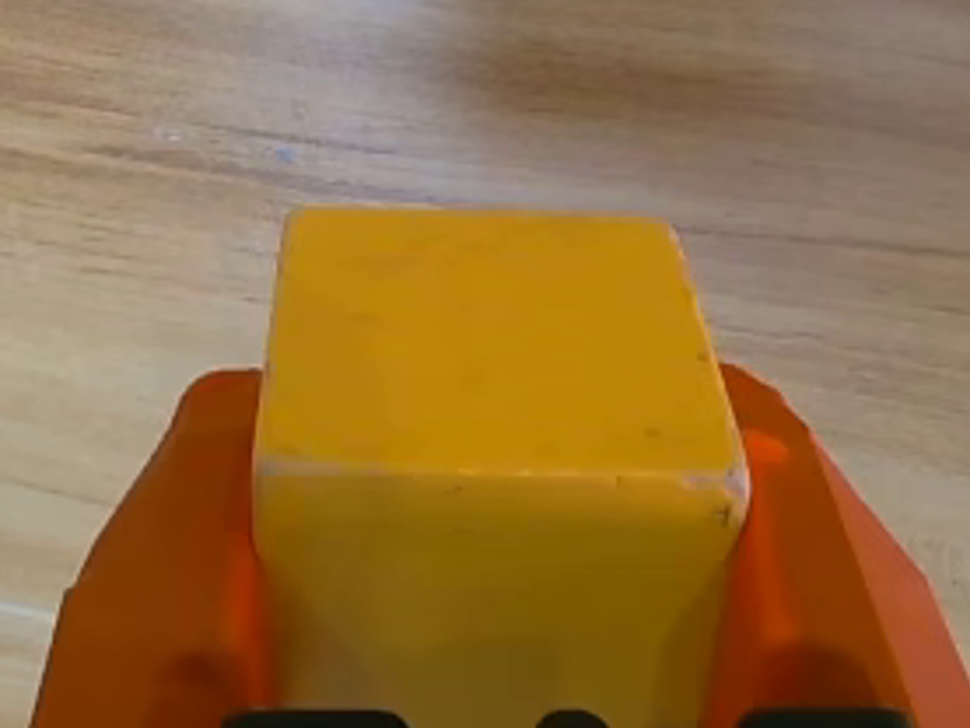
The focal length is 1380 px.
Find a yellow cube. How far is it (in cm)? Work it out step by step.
Location: (499, 449)
Edges: (257, 479), (747, 479)
Apparent span = 747 − 257 = 490 px
Physical span ≈ 4.1 cm
Distance = focal length × physical span / apparent span = 1380 × 4.1 / 490 = 11.5 cm
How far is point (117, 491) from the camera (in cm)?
25.2
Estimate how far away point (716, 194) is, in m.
0.21
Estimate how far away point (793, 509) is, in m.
0.12
